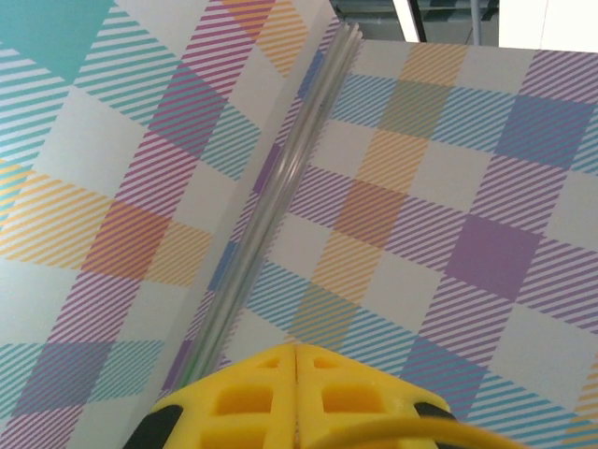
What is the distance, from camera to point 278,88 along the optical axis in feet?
1.844

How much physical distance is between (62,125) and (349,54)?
0.468 m

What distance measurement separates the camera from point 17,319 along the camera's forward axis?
1.207ft

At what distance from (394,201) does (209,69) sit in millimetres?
309

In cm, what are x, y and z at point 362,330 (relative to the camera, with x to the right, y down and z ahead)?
(9.6, 14.8, 51.7)

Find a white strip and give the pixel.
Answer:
[406, 19]

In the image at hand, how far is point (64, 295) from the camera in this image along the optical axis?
398 mm

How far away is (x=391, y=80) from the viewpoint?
1.924ft

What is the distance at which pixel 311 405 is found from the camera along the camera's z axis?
0.063 metres

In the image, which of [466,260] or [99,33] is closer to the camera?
[99,33]

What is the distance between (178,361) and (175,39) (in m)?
0.468

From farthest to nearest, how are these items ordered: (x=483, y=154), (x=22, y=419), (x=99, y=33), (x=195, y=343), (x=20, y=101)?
(x=195, y=343), (x=483, y=154), (x=22, y=419), (x=99, y=33), (x=20, y=101)

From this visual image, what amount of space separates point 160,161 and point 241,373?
410mm

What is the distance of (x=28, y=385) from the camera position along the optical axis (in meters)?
0.401

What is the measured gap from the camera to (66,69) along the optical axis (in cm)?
33.0

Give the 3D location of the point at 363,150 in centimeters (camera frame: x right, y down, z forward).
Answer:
(11.0, -12.0, 58.1)

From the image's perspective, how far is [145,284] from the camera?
0.485m

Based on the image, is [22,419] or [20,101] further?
[22,419]
